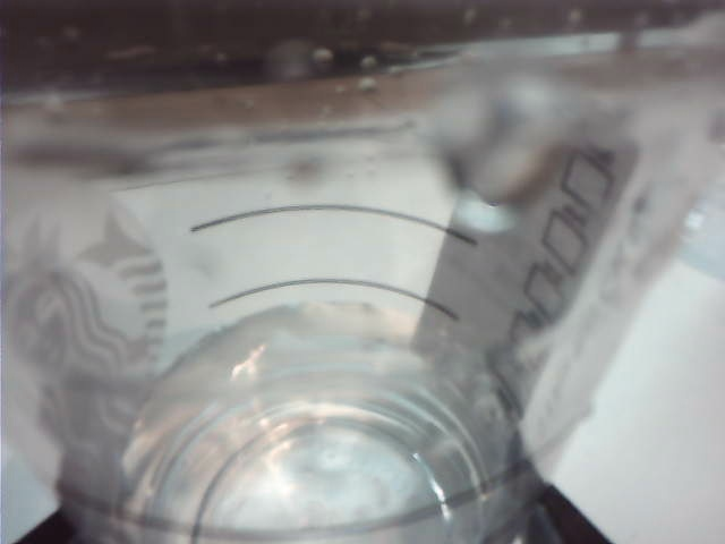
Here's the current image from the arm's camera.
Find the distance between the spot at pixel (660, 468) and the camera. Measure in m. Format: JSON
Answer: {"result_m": 0.13}
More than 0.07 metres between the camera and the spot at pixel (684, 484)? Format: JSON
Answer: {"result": true}
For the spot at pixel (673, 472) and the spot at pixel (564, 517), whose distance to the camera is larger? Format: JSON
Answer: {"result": "spot at pixel (673, 472)"}
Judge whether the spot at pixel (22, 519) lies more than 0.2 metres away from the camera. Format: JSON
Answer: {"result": false}
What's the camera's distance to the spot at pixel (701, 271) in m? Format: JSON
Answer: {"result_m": 0.20}
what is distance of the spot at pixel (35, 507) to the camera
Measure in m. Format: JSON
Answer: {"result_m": 0.11}
